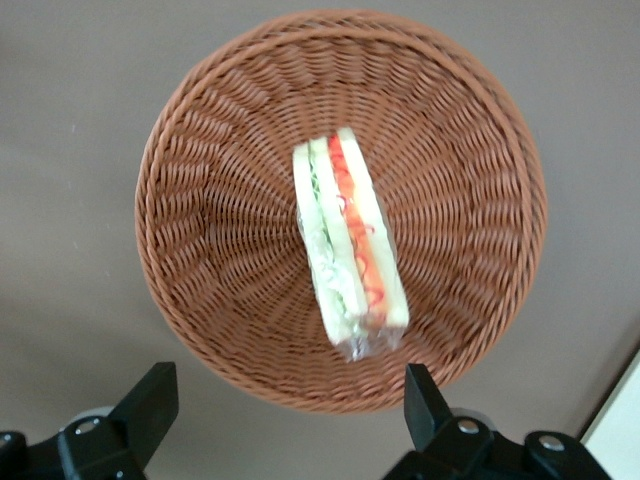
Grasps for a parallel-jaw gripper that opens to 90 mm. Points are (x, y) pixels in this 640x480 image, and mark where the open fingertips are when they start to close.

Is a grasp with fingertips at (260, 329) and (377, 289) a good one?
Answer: No

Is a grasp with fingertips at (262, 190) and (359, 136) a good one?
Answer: No

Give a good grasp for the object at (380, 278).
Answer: [[295, 299], [418, 255]]

